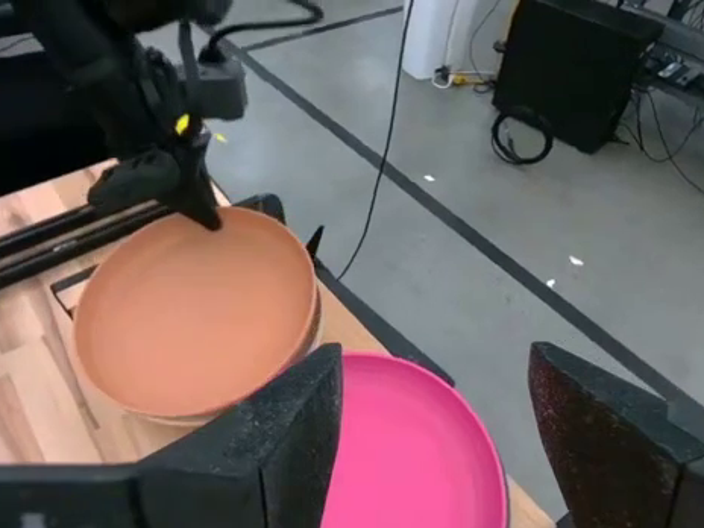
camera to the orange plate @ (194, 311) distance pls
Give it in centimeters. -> 43.7 centimetres
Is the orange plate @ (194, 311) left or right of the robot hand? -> left
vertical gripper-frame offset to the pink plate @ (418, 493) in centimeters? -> down 21.2 centimetres
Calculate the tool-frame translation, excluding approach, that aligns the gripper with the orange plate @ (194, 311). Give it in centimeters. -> left 19.2 centimetres and down 12.8 centimetres
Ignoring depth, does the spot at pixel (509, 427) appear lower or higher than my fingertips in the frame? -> lower
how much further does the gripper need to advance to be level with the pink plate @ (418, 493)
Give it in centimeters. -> 17.4 centimetres
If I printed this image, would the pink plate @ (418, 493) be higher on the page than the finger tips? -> no
